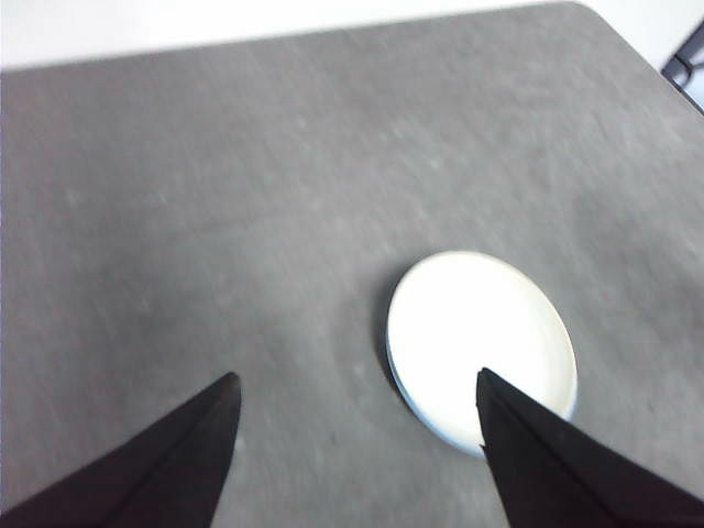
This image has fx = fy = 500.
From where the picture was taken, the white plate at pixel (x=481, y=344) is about 0.530 meters away.
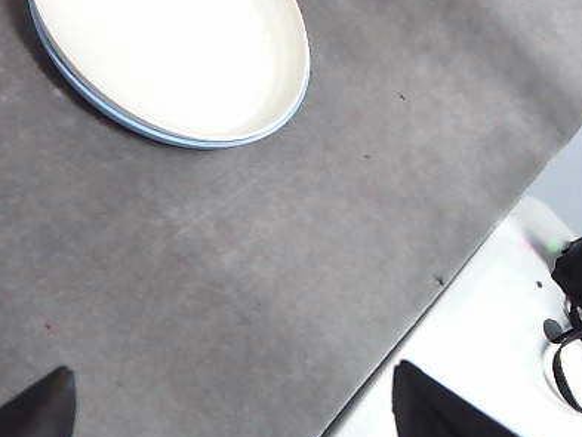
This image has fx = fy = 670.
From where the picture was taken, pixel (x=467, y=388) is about 0.478 meters away.
